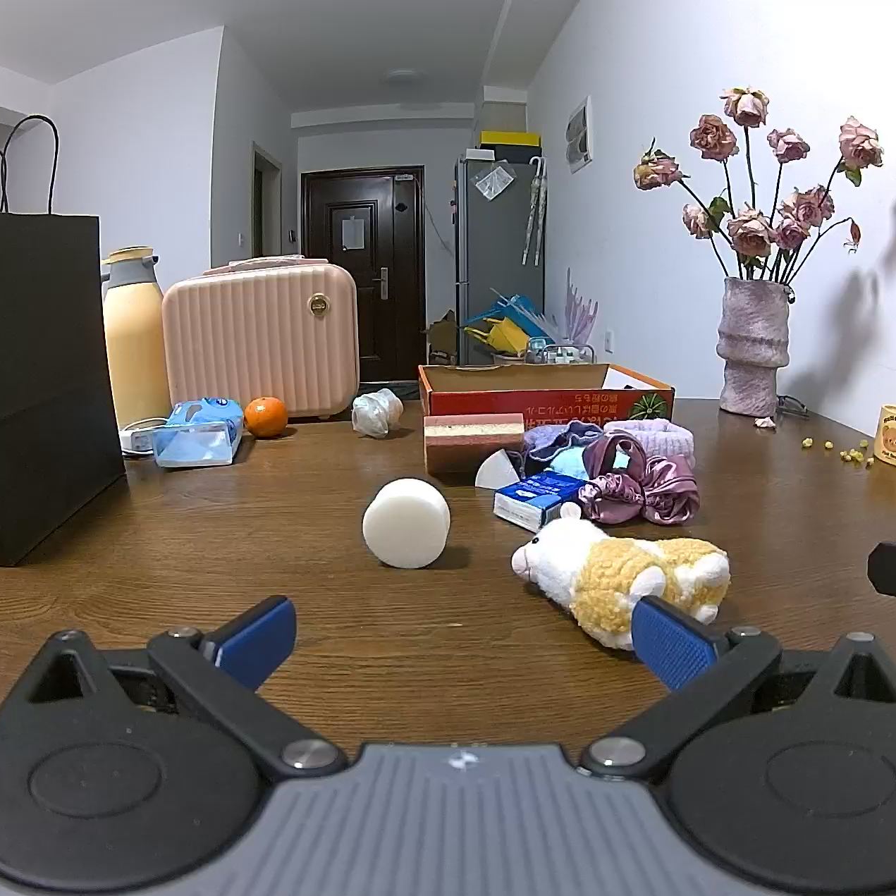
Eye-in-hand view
Query: In 'the orange at (x=266, y=415) is ___ the camera than the shiny purple scrunchie', which phrase, closer to or farther from, would make the sentence wrong?
Result: closer to
Query: Assuming the orange at (x=266, y=415) and the shiny purple scrunchie were identical in real size, which would cover more pixels, the shiny purple scrunchie or the orange at (x=266, y=415)?
Result: the shiny purple scrunchie
Query: Suppose someone mistakenly exchanged the positions of the orange at (x=266, y=415) and the shiny purple scrunchie. Would the shiny purple scrunchie end up on the left or right of the orange at (x=266, y=415) from this camera's view?
Result: left
Query: If only the right half of the picture were blacked out, would the shiny purple scrunchie be mostly blacked out too?
Result: yes
Query: Would turning the camera right swing it toward or away from the orange at (x=266, y=415)?
Result: away from
